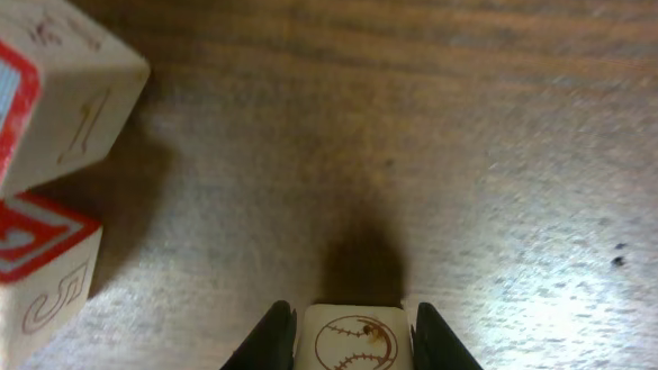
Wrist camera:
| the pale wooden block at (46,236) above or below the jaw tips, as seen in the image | Above. |
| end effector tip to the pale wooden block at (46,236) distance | 79 mm. |
